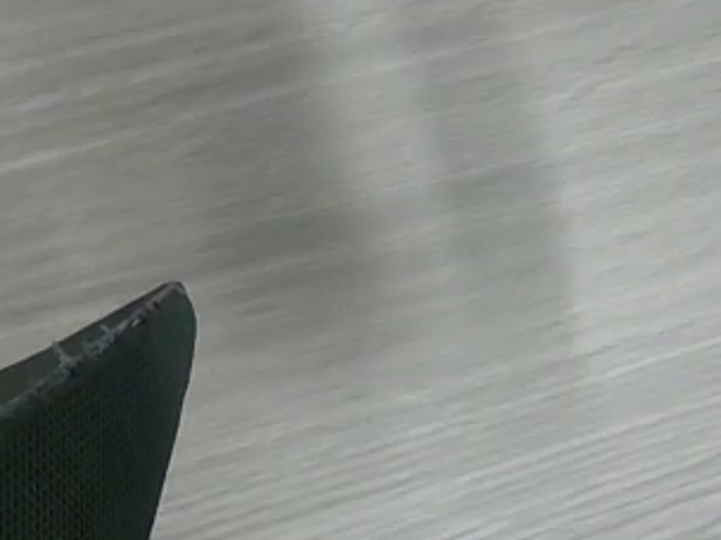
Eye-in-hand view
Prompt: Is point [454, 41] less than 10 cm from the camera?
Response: no

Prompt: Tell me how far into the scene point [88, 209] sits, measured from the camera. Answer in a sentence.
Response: I'd estimate 22.2 cm.

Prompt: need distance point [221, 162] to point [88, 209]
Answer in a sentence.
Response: The distance is about 3.1 cm.

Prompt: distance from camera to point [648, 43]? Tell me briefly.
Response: Roughly 23.0 cm.

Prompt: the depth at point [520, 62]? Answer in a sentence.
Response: That's 22.8 cm.

